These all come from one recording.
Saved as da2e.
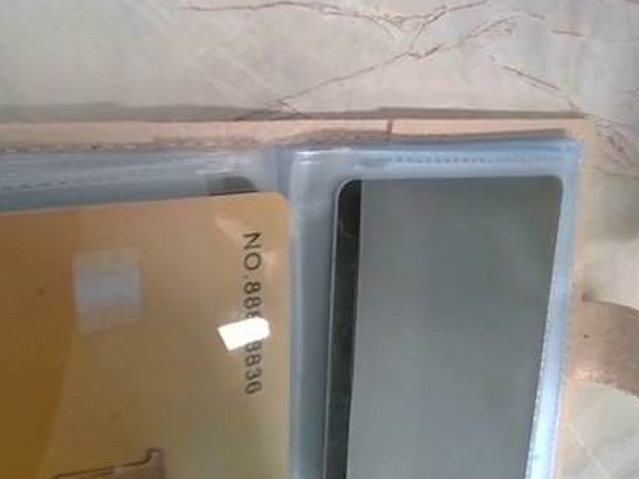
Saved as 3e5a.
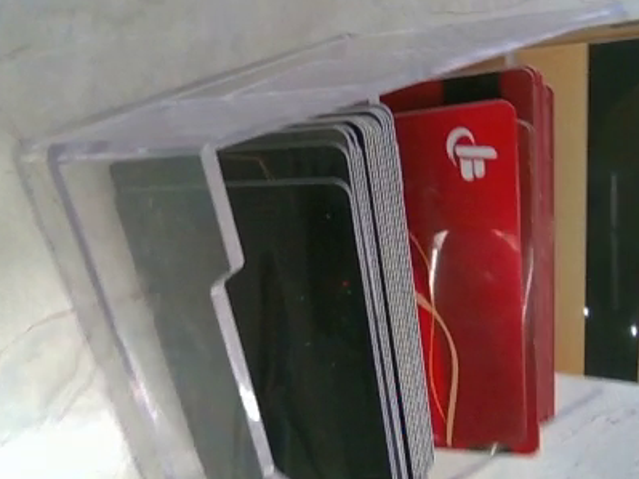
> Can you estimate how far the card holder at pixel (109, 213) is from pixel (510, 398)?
About 10.3 centimeters
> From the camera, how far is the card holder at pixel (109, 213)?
About 14.0 centimeters
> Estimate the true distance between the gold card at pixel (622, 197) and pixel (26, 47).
About 13.1 centimeters
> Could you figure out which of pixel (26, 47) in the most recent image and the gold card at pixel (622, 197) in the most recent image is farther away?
The gold card at pixel (622, 197) in the most recent image
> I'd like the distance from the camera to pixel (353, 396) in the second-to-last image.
About 10.8 centimeters
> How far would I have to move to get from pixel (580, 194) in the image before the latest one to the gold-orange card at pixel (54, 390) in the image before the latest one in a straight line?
About 12.1 centimeters
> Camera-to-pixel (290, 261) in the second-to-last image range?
About 9.6 centimeters
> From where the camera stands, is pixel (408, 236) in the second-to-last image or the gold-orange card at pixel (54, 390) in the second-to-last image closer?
The gold-orange card at pixel (54, 390) in the second-to-last image
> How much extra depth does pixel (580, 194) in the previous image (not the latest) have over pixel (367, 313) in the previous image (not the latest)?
About 4.1 centimeters
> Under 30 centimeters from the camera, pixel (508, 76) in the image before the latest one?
Yes
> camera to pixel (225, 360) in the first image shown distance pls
About 9.1 centimeters
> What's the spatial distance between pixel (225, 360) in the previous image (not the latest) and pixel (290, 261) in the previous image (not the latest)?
About 1.8 centimeters
